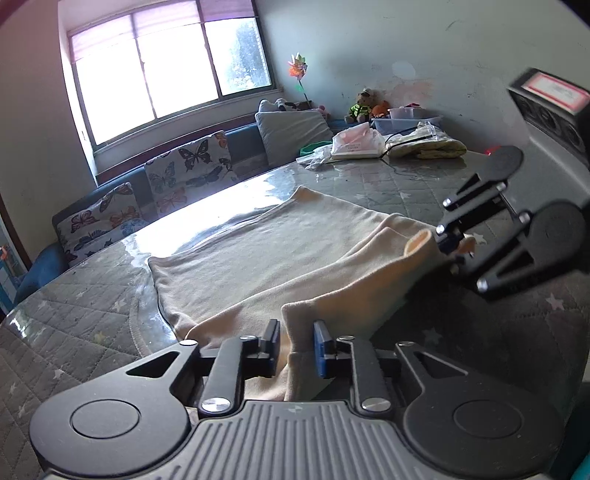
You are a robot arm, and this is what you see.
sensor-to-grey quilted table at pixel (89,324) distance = 28.3 cm.
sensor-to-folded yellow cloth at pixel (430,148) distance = 52.6 cm.
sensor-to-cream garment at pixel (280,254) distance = 32.6 cm.
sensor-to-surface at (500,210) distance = 16.6 cm.
